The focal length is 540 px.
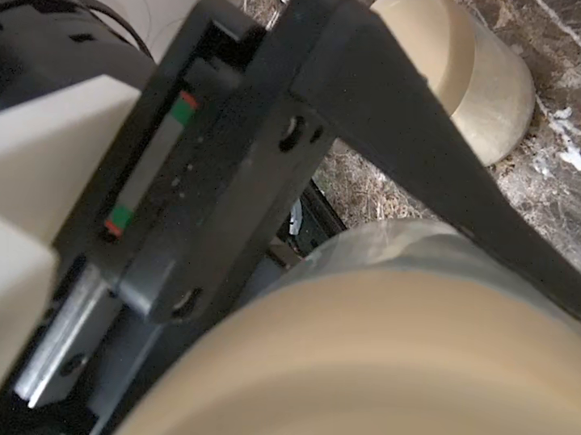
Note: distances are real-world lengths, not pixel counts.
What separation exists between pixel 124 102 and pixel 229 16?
0.026m

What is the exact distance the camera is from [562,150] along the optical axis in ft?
1.088

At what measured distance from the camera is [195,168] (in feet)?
0.365

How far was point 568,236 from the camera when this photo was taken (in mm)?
321

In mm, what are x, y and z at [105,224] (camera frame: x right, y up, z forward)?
(-36, -1, 121)

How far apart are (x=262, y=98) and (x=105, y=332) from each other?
0.065m

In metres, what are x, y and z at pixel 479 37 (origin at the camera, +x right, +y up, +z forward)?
(0.109, 0.096, 0.295)

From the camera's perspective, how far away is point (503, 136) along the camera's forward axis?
0.335 metres

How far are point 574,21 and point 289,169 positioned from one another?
310 mm

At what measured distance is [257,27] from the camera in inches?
4.54

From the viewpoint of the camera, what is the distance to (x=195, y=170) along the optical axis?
11.1cm

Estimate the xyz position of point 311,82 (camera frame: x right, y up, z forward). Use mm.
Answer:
(5, 23, 101)

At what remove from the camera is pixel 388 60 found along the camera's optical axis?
0.101m

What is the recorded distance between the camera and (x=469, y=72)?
0.288 m

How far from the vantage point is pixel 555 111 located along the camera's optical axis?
33.8cm
